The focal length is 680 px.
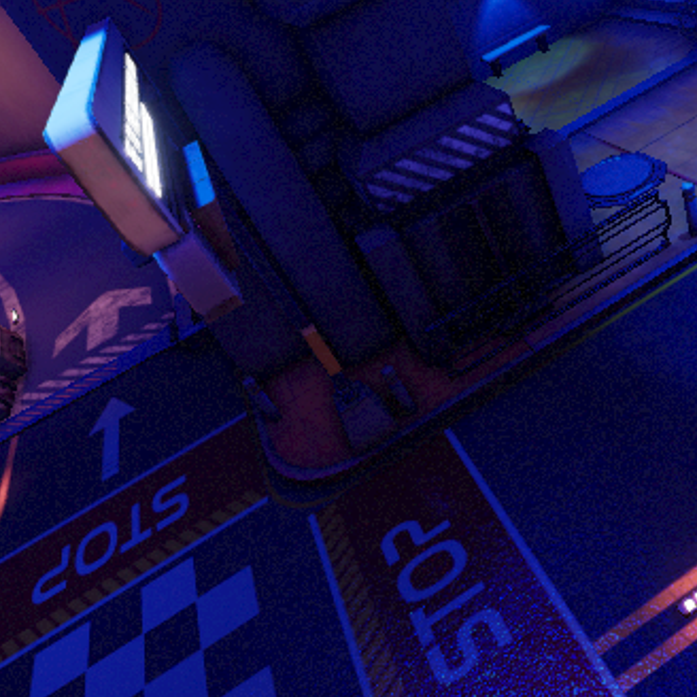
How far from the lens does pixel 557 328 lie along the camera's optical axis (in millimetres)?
11662

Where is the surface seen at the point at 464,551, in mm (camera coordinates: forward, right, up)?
(9656, 1698, -2823)

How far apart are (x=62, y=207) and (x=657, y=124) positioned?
87.6ft

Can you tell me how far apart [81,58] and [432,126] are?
635cm

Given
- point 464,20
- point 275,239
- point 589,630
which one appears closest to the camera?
point 589,630

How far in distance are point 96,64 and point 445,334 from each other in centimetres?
815

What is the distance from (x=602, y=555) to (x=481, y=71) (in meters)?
17.8

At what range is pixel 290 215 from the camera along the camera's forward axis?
1186 cm

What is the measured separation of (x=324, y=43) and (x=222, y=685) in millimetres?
9237

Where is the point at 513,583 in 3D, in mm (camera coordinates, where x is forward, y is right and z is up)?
(8928, 2218, -3057)

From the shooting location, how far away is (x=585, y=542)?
8.79 m

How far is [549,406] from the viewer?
10740 mm

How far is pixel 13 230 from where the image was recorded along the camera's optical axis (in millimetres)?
33261

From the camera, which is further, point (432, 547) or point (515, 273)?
point (515, 273)

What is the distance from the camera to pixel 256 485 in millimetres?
12821

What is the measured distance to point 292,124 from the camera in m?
12.5

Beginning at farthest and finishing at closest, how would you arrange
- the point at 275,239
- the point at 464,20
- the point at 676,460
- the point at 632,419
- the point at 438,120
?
the point at 464,20, the point at 275,239, the point at 438,120, the point at 632,419, the point at 676,460

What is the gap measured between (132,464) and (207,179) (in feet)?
35.2

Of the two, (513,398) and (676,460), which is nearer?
(676,460)

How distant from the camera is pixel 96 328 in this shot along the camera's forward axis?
21119 mm

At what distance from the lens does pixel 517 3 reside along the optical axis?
20763mm

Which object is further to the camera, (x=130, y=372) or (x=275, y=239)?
(x=130, y=372)

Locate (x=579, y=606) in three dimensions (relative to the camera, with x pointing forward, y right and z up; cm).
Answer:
(826, 288, -317)
